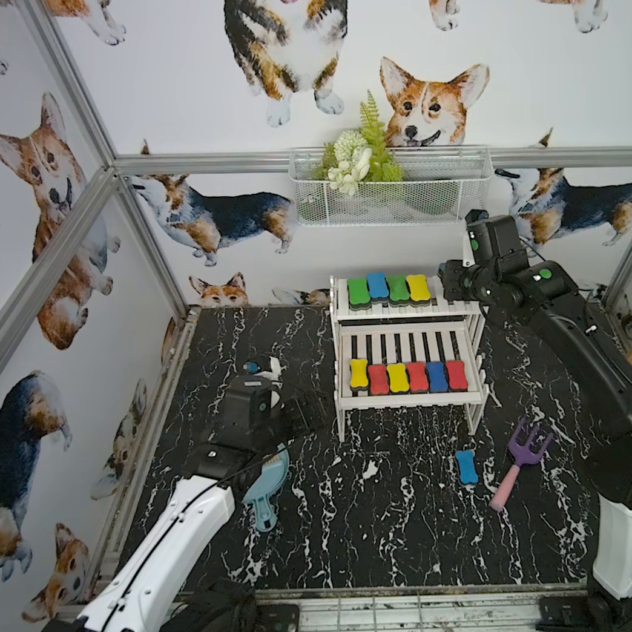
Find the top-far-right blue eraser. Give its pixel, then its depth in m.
(468, 474), 0.914 m
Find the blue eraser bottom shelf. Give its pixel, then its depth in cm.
(437, 382), 89.6 cm
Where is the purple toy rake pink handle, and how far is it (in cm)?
(531, 451), 95.9 cm
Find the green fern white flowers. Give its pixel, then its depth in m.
(352, 155), 0.814 m
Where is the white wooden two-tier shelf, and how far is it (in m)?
(393, 348), 0.979 m
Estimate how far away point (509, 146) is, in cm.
95.9
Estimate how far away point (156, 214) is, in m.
1.05
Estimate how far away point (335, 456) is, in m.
0.96
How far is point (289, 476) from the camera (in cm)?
92.8
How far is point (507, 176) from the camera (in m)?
1.01
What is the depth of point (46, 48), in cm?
76.2
